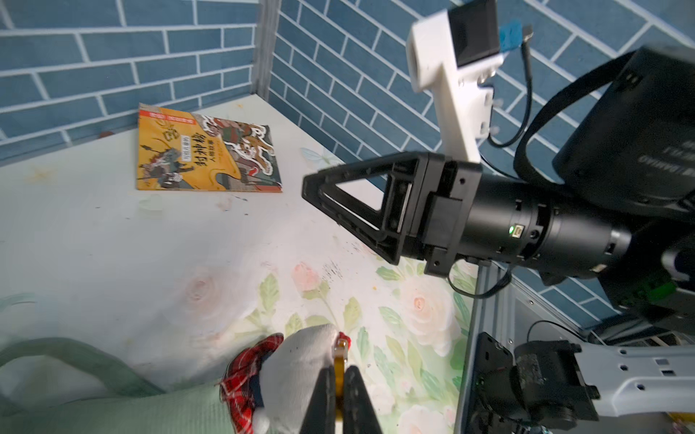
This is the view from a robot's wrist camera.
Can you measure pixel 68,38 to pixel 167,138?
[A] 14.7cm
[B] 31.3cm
A

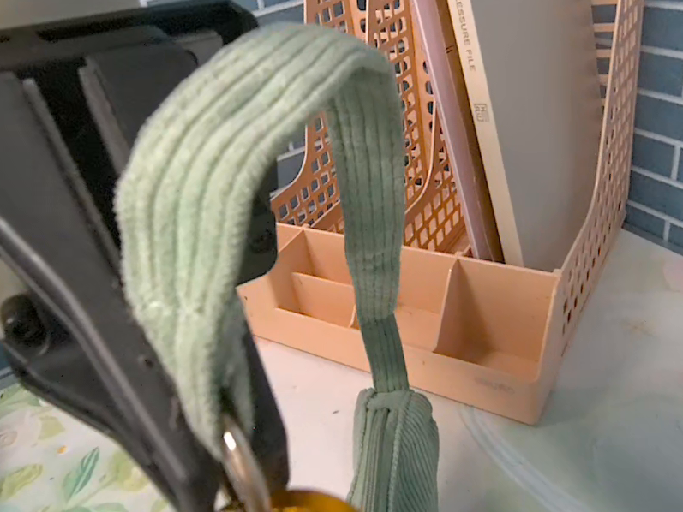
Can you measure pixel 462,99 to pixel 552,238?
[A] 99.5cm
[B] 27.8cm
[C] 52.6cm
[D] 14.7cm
D

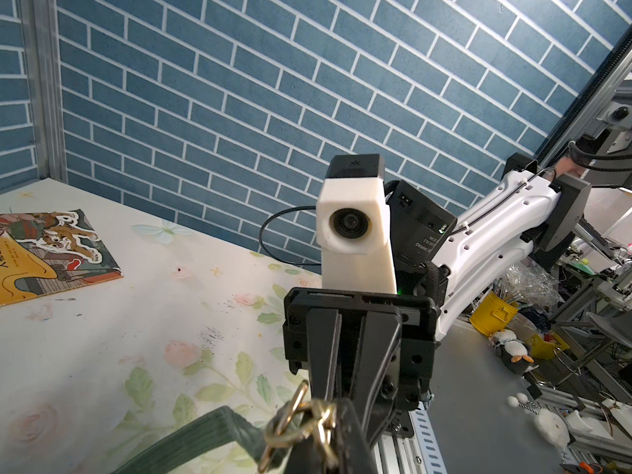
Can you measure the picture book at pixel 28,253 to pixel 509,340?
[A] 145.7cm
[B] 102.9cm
B

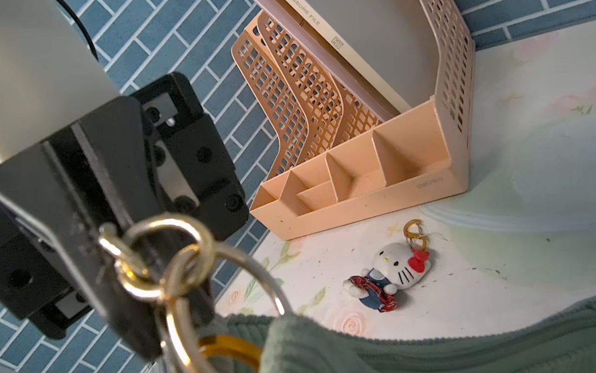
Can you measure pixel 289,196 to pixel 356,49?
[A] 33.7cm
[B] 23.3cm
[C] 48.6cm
B

